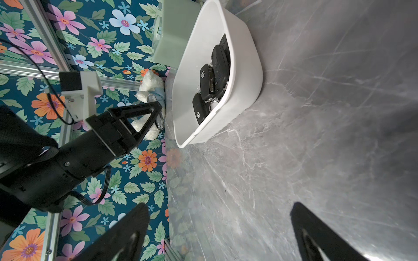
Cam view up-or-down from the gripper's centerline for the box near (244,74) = Up.
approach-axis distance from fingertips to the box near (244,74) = 114 mm.
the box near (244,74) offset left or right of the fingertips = Right by 32 mm.
